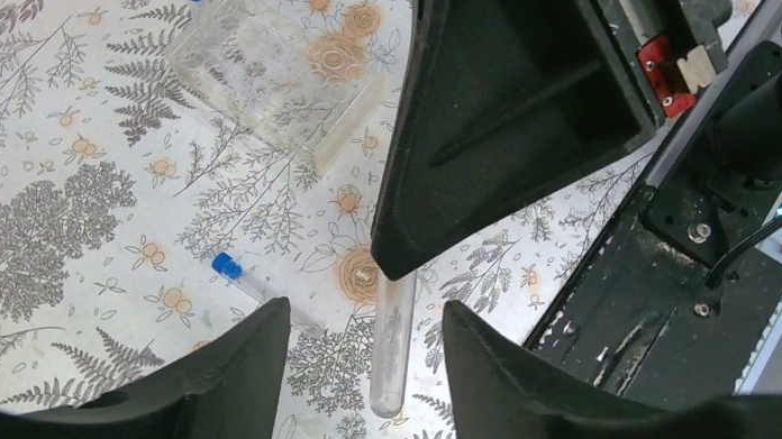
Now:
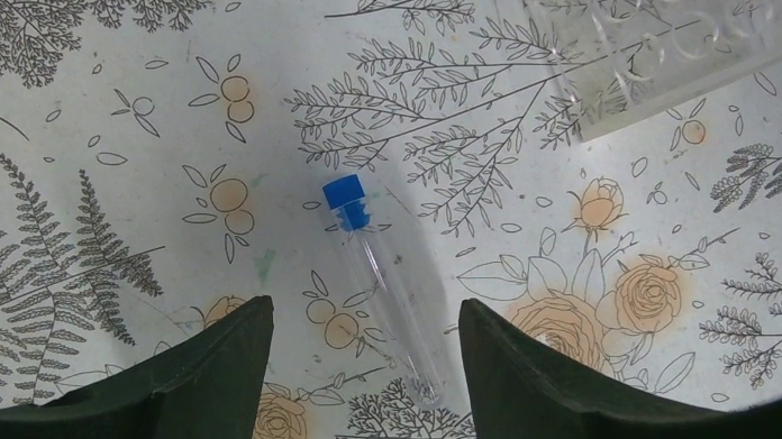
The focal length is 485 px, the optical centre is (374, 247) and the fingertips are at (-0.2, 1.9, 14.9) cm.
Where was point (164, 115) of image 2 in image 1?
[123, 280]
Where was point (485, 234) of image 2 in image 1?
[302, 243]
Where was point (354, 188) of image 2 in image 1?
[225, 258]
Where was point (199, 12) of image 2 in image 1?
[116, 228]
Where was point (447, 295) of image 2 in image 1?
[301, 280]
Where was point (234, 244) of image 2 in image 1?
[186, 318]
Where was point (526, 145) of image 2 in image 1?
[297, 194]
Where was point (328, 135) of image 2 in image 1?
[203, 244]
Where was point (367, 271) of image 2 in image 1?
[256, 292]
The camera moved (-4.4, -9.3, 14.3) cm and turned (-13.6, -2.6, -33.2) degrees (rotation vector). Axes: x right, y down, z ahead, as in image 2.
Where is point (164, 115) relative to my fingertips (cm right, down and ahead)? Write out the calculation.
Match in image 1: (123, 280)
Lens distortion: small
Without the rotation = (123, 280) rotated by (13.6, 2.6, 33.2) degrees = (195, 29)
Disparity in y = 29 − 115 = -86 px
Pixels from centre = 29 − 247 = -218 px
Depth = (focal length × move down − pixels from centre × move ahead) ÷ disparity = (485 × (-9.3) − (-218) × 14.3) ÷ (-86) = (-4510.5 − (-3117.4)) ÷ (-86) = -1393.1 ÷ (-86) = 16.2 cm
Right of the camera = (x − centre x) × depth ÷ focal length = (164 − 374) × 16.2 ÷ 485 = -7.0 cm
Down from the camera = (y − centre y) × depth ÷ focal length = (115 − 247) × 16.2 ÷ 485 = -4.4 cm
Offset = (right, down, depth) − fingertips = (-7.0, -4.4, 16.2) − (-0.2, 1.9, 14.9) = (-6.8, -6.3, 1.3) cm
Between the fingers? no
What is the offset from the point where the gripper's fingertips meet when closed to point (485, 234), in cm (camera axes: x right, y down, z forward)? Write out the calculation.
Match in image 1: (302, 243)
Lens distortion: small
Without the rotation = (302, 243) rotated by (13.6, 2.6, 33.2) degrees = (369, 98)
Disparity in y = 98 − 234 = -136 px
Pixels from centre = 98 − 247 = -149 px
Depth = (focal length × move down − pixels from centre × move ahead) ÷ disparity = (485 × (-9.3) − (-149) × 14.3) ÷ (-136) = (-4510.5 − (-2130.7)) ÷ (-136) = -2379.8 ÷ (-136) = 17.5 cm
Right of the camera = (x − centre x) × depth ÷ focal length = (485 − 374) × 17.5 ÷ 485 = 4.0 cm
Down from the camera = (y − centre y) × depth ÷ focal length = (234 − 247) × 17.5 ÷ 485 = -0.5 cm
Offset = (right, down, depth) − fingertips = (4.0, -0.5, 17.5) − (-0.2, 1.9, 14.9) = (4.2, -2.4, 2.6) cm
Between the fingers? no
